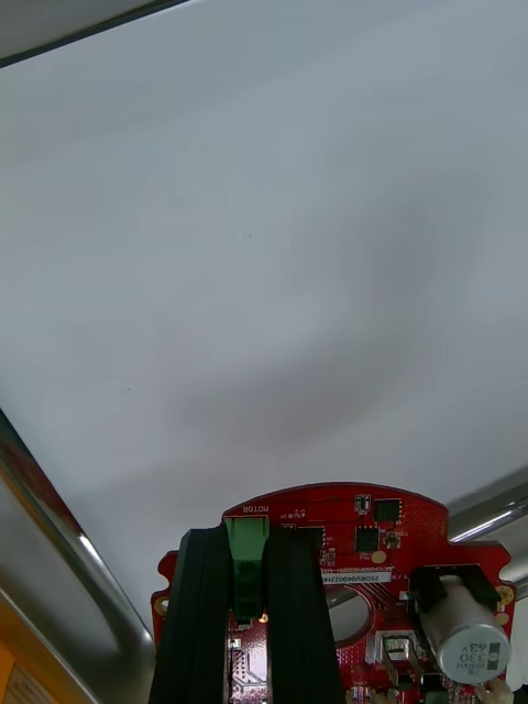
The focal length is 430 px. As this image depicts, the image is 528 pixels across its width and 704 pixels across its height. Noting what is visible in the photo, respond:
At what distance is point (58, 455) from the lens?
0.490 ft

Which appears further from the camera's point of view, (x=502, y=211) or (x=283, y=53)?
(x=502, y=211)

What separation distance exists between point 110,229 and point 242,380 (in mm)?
65

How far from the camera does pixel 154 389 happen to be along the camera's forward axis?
0.148 metres

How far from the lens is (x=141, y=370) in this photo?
145mm

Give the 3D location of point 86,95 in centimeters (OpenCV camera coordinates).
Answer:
(-4.5, -6.7, 11.6)

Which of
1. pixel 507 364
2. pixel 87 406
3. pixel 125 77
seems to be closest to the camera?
pixel 125 77

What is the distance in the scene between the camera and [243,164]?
0.129 metres

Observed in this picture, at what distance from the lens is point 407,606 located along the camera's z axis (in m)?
0.115

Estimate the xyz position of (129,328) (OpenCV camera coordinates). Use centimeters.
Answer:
(-4.0, -0.4, 13.9)

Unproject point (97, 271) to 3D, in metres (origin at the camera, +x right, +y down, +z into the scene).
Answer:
(-0.048, -0.022, 0.132)

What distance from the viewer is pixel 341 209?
138 mm

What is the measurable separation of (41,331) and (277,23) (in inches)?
4.45

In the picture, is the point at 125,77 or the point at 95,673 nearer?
the point at 125,77

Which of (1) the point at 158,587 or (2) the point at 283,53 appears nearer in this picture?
(2) the point at 283,53

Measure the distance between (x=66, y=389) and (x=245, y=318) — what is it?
0.209 feet

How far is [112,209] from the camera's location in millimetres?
127

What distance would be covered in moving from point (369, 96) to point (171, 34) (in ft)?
0.193

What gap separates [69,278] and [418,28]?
12.7 centimetres

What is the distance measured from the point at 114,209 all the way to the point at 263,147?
0.048 meters

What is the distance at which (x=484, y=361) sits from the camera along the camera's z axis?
0.167 meters

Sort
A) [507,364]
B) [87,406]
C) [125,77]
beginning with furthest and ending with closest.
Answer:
[507,364] > [87,406] > [125,77]

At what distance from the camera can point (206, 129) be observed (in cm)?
12.4
